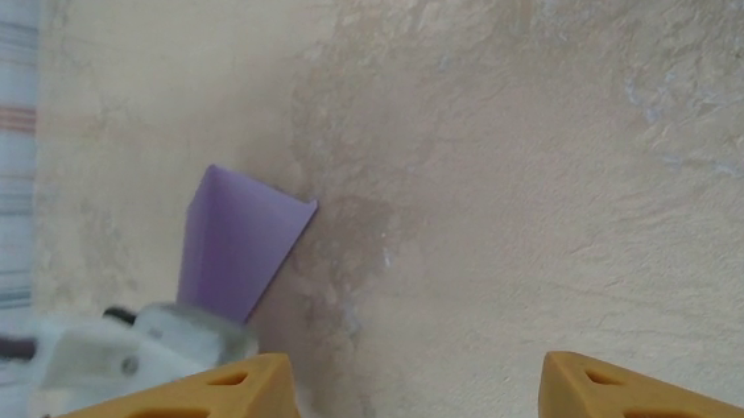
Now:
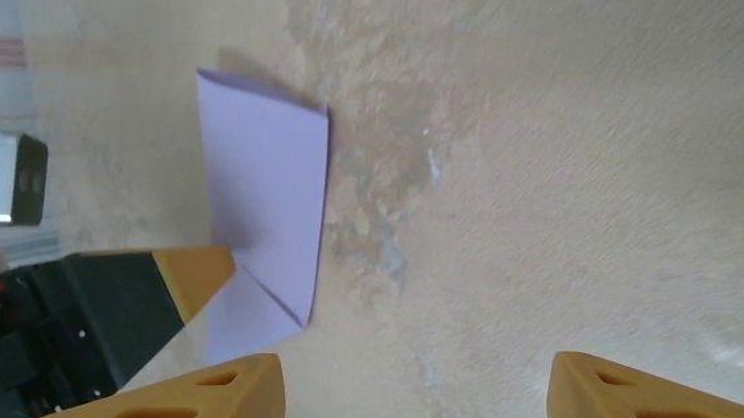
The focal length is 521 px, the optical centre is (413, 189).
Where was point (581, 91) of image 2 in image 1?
[481, 221]
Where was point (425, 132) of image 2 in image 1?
[383, 235]
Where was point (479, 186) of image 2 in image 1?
[416, 275]
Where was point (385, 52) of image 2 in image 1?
[361, 177]
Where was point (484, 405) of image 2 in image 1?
out of view
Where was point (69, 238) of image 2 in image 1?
[45, 292]
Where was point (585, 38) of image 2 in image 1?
[485, 190]
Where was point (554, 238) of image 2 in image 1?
[461, 313]
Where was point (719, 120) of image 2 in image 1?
[553, 248]
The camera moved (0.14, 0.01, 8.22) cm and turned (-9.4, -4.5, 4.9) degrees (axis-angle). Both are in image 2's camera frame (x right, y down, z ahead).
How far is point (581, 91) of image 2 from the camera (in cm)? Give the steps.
In image 1: (481, 221)
Lens distortion: small
With the camera's turn undone = (481, 221) rotated by (9.4, 4.5, -4.9) degrees = (522, 127)
Disparity in x = 522 − 581 = -59 px
Pixels from centre = 522 − 413 = 109 px
Depth = (focal length × move right − pixels from centre × move ahead) ÷ disparity = (521 × 0.14 − 109 × 8.22) ÷ (-59) = (72.94 − 895.98) ÷ (-59) = -823.04 ÷ (-59) = 13.9 cm
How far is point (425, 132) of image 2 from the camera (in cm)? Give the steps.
In image 1: (383, 235)
Lens distortion: small
With the camera's turn undone = (383, 235) rotated by (9.4, 4.5, -4.9) degrees = (424, 150)
Disparity in y = 150 − 132 = 18 px
Pixels from centre = 150 − 189 = -39 px
Depth = (focal length × move down − pixels from centre × move ahead) ÷ disparity = (521 × 0.01 − (-39) × 8.22) ÷ 18 = (5.21 − (-320.58)) ÷ 18 = 325.79 ÷ 18 = 18.1 cm
